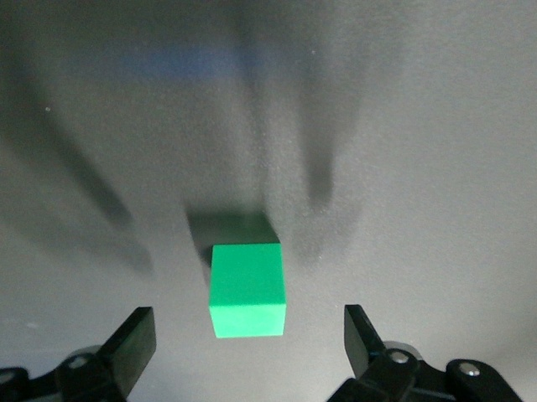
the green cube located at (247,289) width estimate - 1.4 inches
